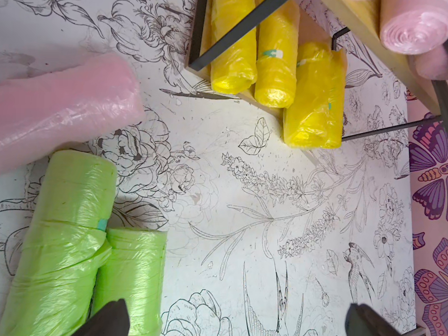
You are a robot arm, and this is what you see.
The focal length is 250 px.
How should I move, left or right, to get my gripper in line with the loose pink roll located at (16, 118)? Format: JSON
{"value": "left"}
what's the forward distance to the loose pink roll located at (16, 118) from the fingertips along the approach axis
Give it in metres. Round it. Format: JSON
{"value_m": 0.10}
